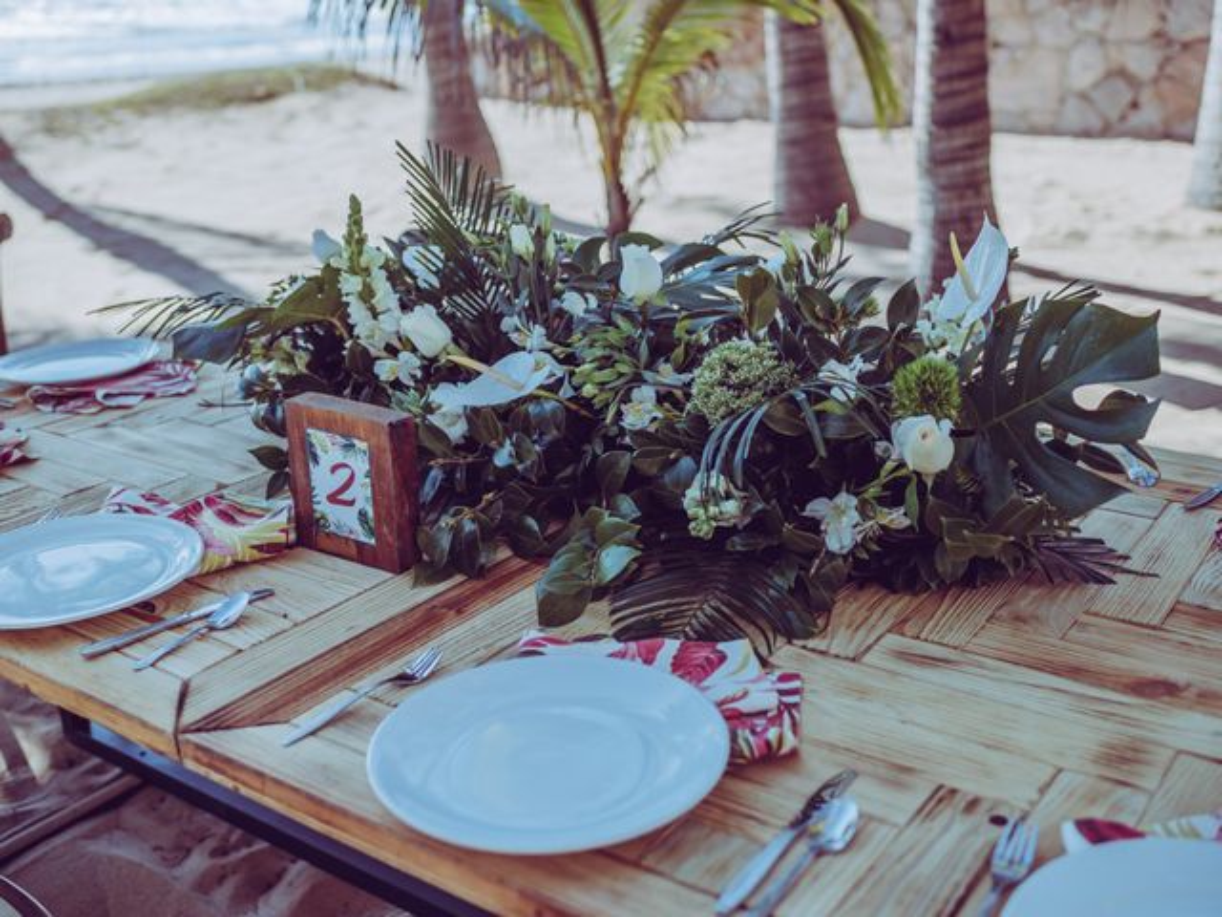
Which is further off, the white dinner plate at pixel (x=547, y=755) or the silver spoon at pixel (x=197, y=631)?
[1] the silver spoon
[2] the white dinner plate

[1] the silver spoon

Q: distance between the silver knife at pixel (x=163, y=625) and the white dinner plate at pixel (x=547, y=755)?
[1] 28 centimetres
[2] 45 centimetres
[3] 18 centimetres

[2] 45 centimetres

How much length does the white dinner plate at pixel (x=547, y=755) have?
[1] 57 centimetres
[2] 28 centimetres

[2] 28 centimetres

